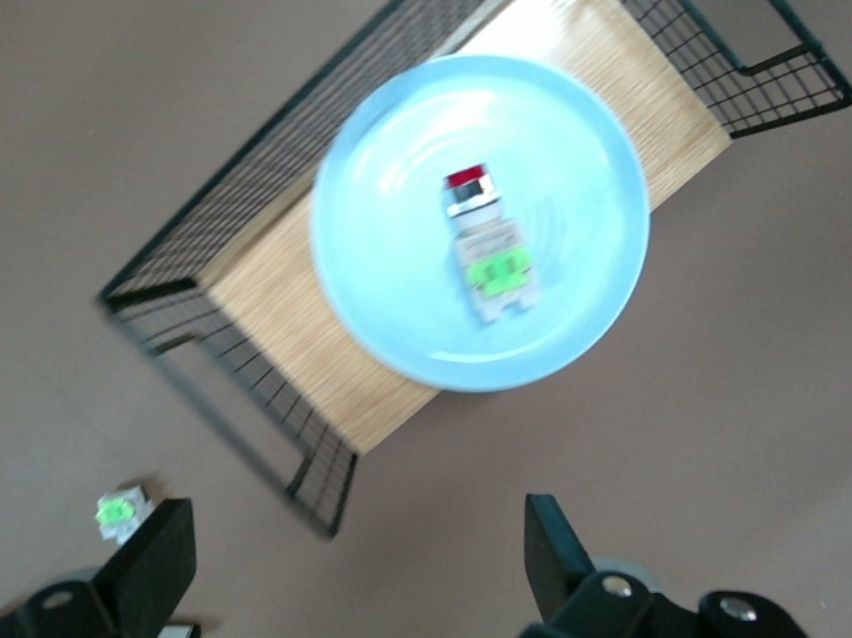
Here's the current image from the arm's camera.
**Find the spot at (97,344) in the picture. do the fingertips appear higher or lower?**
lower

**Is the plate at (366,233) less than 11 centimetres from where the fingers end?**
no

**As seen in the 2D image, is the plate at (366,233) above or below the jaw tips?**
above

